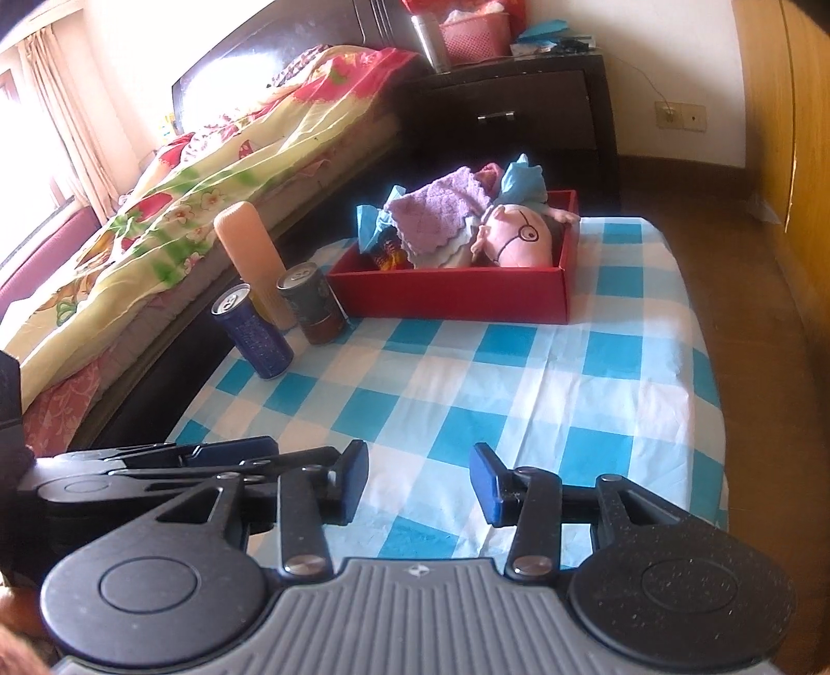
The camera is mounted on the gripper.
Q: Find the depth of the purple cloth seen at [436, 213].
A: I'd say 422 millimeters.
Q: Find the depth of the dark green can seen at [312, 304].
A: I'd say 436 millimeters.
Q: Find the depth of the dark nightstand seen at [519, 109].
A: I'd say 739 millimeters.
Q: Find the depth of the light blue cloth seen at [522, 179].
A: I'd say 375 millimeters.
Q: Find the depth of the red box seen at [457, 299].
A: I'd say 410 millimeters.
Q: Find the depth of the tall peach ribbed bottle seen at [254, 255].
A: I'd say 447 millimeters.
